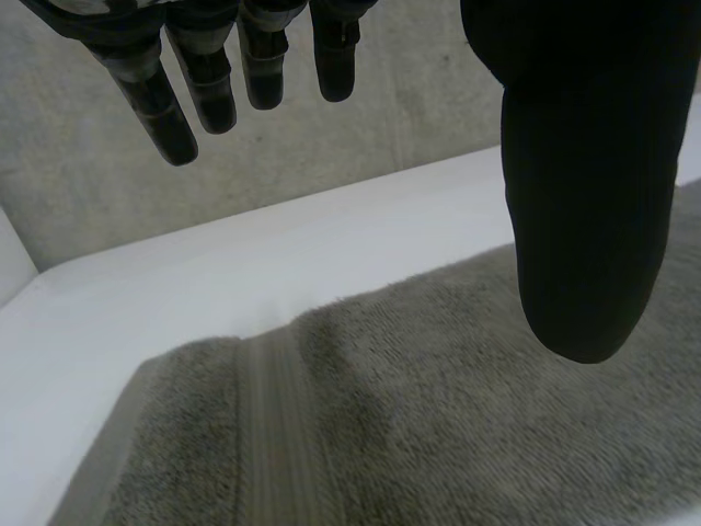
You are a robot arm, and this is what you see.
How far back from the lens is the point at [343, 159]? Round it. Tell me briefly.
It's about 68 cm away.
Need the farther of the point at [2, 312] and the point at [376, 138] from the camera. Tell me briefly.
Looks like the point at [376, 138].
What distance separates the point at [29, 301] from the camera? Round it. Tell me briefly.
51 cm from the camera.
